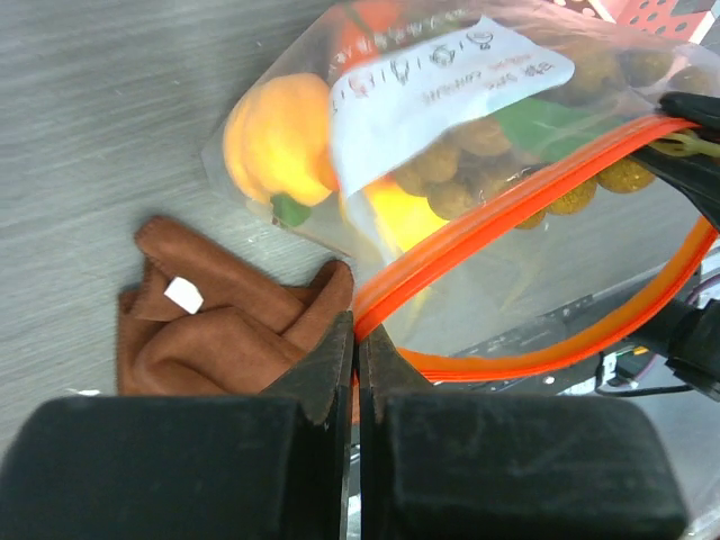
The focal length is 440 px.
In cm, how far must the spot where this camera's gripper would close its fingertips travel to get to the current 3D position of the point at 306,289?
20.7

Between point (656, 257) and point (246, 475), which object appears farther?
point (656, 257)

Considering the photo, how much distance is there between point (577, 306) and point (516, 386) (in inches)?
4.36

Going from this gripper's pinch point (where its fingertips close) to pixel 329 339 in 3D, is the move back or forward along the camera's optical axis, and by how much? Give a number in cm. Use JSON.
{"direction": "back", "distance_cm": 3.1}

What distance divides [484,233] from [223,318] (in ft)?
0.811

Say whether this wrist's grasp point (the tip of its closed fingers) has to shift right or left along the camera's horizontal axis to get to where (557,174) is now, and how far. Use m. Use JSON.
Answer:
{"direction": "right", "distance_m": 0.054}

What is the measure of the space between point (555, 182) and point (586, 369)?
479 millimetres

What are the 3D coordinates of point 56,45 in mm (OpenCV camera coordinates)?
(-182, -136, 261)

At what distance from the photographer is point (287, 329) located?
1.124 ft

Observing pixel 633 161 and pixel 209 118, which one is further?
pixel 209 118

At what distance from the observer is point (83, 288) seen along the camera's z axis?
305 millimetres

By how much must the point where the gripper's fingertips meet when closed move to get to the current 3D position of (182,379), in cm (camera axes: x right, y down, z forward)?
(-12.1, 5.8, 15.6)

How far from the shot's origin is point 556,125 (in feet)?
0.432

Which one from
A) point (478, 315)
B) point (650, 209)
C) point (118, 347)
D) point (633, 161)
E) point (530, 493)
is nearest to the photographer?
point (530, 493)

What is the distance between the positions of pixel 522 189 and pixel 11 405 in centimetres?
36.9

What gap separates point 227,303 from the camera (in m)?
0.325

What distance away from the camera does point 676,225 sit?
50.2cm

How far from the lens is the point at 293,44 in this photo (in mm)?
293

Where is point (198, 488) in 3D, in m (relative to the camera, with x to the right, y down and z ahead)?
(-0.011, 0.015, 0.030)

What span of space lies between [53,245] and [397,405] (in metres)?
0.330

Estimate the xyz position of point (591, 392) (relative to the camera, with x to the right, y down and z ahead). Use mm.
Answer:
(281, 146, 533)

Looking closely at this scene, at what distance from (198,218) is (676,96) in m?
0.282

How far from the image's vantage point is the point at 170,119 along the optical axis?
0.293m

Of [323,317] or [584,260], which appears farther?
[584,260]

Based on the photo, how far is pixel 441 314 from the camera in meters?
0.421

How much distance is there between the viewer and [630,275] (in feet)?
1.638

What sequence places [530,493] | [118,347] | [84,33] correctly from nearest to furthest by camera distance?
1. [530,493]
2. [84,33]
3. [118,347]
